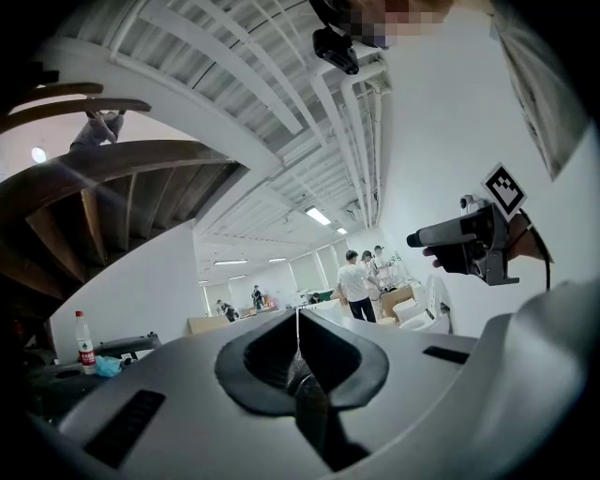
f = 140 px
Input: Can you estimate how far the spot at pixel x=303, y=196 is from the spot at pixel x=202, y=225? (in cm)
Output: Approximately 175.0 cm.
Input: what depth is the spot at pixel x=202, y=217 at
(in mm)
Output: I'd estimate 1682 mm.
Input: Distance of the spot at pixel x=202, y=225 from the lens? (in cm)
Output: Around 183.4 cm.
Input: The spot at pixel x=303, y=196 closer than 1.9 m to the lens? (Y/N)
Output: N
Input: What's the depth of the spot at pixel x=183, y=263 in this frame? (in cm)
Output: The camera is 151.0 cm from the spot at pixel x=183, y=263.
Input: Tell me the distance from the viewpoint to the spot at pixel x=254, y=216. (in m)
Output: It's 2.631 m away.
